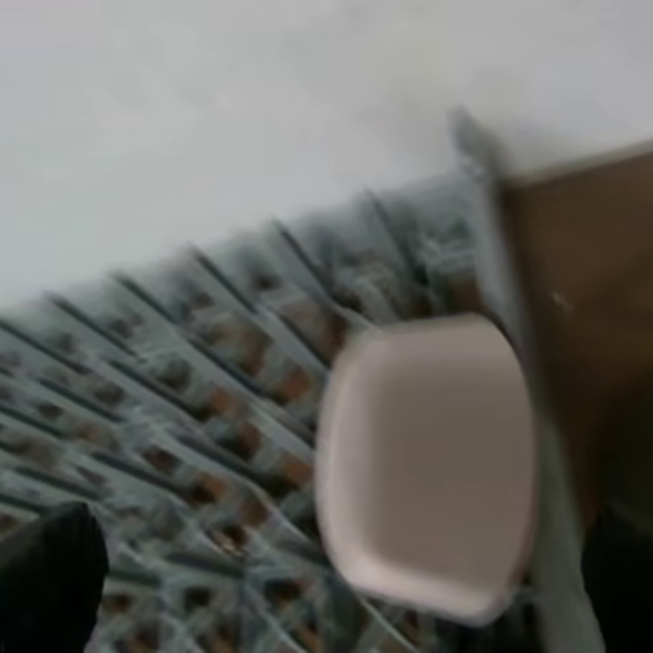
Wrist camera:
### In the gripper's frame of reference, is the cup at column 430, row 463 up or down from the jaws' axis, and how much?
54 mm down

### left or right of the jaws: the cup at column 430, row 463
right

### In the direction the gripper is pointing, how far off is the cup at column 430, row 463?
85 mm

